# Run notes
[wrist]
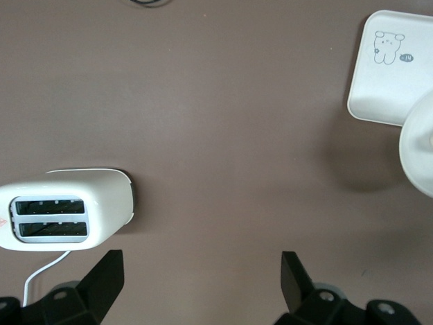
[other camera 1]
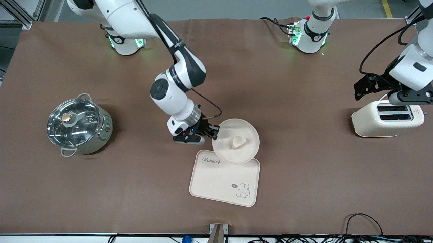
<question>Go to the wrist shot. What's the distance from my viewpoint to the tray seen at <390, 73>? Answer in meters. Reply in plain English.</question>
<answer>Maybe 0.555 m.</answer>
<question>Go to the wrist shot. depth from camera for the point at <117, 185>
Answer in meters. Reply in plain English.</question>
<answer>0.555 m, roughly.</answer>
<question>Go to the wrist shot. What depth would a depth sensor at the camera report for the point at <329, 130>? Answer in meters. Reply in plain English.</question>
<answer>Somewhere near 0.580 m.</answer>
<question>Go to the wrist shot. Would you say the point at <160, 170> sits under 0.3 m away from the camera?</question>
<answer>no</answer>
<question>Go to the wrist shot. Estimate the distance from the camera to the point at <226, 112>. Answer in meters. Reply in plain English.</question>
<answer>Somewhere near 0.589 m.</answer>
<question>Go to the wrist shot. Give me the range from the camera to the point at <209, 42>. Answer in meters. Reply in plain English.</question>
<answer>It's about 0.574 m away.</answer>
